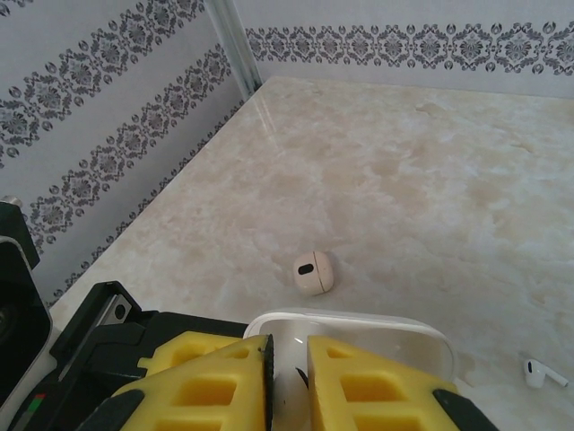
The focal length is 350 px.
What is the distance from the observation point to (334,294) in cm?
40.9

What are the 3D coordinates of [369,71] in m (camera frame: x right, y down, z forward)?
(0.149, -0.269, 0.640)

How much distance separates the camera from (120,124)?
0.607 metres

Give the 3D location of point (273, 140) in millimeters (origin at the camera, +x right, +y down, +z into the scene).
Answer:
(-25, -140, 629)

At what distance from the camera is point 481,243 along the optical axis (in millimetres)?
396

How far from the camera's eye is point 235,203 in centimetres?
55.5

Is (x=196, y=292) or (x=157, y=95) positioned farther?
(x=157, y=95)

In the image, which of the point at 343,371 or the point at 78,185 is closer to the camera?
the point at 343,371

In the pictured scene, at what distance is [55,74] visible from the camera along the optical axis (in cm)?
50.8

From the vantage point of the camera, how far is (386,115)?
585mm

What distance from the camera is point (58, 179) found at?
0.550 m

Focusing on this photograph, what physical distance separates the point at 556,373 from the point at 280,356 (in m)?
0.319

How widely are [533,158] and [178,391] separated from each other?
52.0cm

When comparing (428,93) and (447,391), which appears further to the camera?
(428,93)

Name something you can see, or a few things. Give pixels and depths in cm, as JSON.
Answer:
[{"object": "bench", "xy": [430, 180], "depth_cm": 47.3}]

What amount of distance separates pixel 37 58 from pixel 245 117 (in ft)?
1.131

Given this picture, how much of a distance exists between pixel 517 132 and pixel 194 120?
57.3 centimetres

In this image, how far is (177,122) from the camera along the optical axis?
69.9 centimetres
